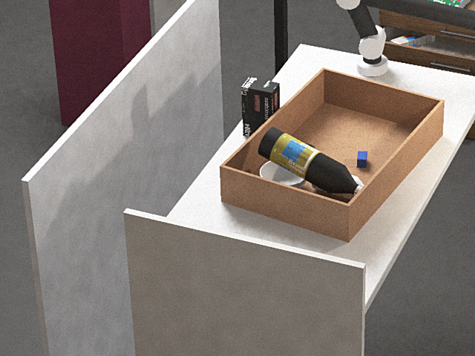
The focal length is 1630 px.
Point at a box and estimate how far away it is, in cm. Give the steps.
Pixel: (258, 103)
Edge pixels: (242, 107), (280, 106)
Size in the image = sqrt((280 - 242)^2 + (107 - 106)^2) = 38 px
True size ≈ 11.0 cm
Depth = focal length * true size / size in the image = 1630 * 11.0 / 38 = 471.8 cm
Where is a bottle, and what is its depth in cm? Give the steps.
Pixel: (306, 162)
Edge pixels: (262, 138), (358, 191)
Size in the image = sqrt((358 - 262)^2 + (191 - 138)^2) = 110 px
True size ≈ 30.5 cm
Depth = focal length * true size / size in the image = 1630 * 30.5 / 110 = 452.0 cm
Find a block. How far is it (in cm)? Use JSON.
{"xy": [361, 159], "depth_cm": 463.9}
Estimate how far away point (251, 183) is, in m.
4.45
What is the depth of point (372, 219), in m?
4.46
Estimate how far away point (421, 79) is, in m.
5.05
